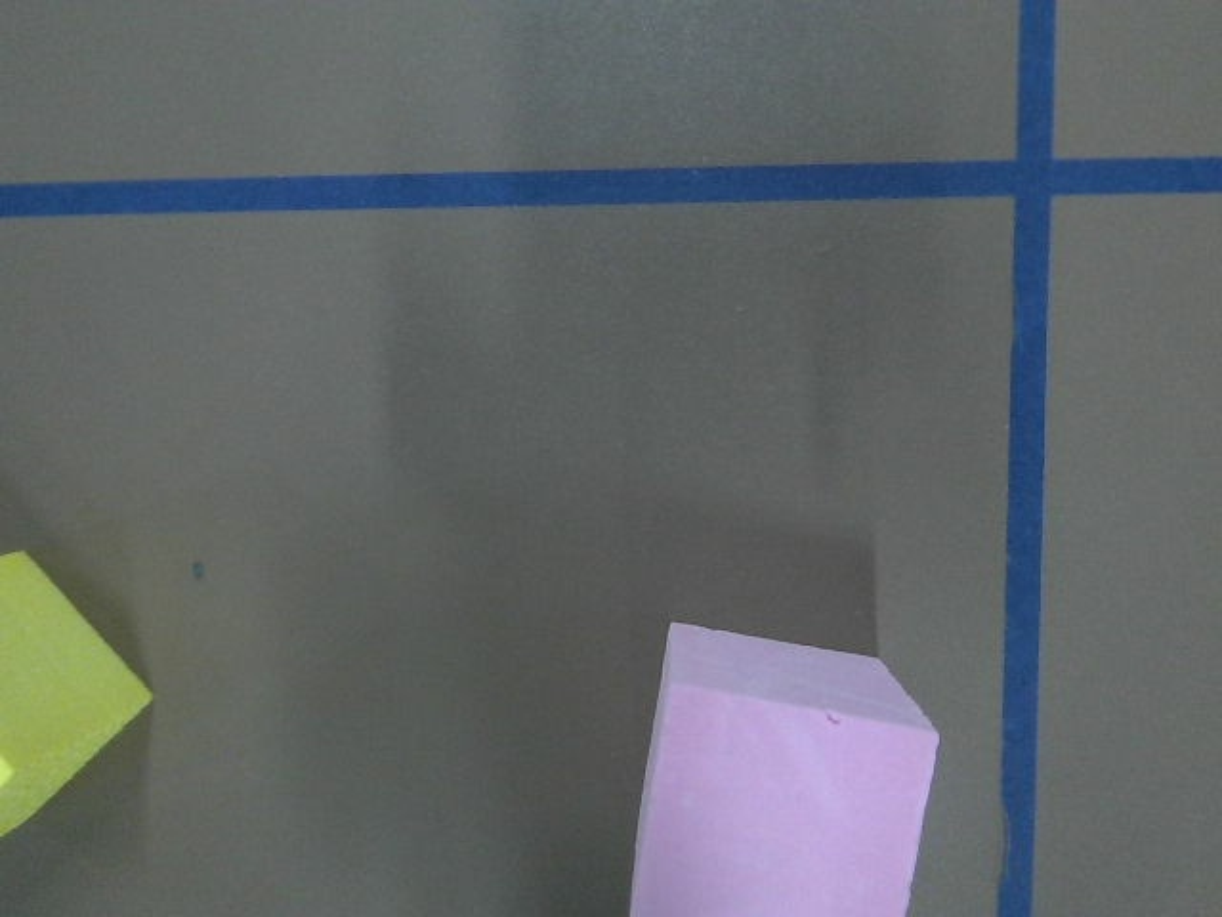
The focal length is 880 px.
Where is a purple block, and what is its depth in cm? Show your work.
Pixel: (791, 753)
Endpoints: (649, 768), (922, 813)
Span in the image = √((922 - 649)² + (813 - 768)²) = 277 px
Actual span ≈ 6.2 cm
Depth = focal length × actual span / span in the image = 880 × 6.2 / 277 = 19.7 cm
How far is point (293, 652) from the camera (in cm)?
27.2
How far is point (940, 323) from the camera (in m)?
0.252
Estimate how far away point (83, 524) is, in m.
0.275
